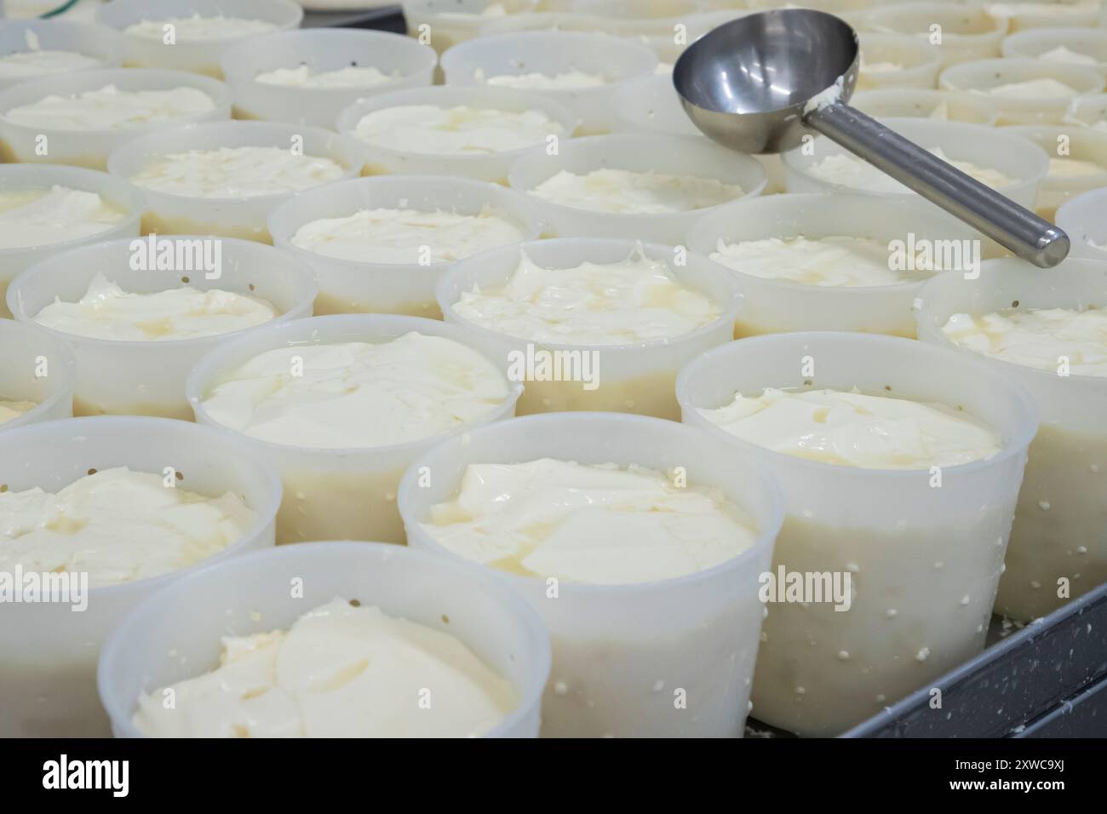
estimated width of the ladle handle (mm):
14
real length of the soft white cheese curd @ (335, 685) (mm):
94
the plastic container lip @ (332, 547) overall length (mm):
109
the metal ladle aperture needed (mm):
59
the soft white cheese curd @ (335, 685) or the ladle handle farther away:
ladle handle
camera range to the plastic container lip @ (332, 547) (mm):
515
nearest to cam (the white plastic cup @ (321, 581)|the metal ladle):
white plastic cup
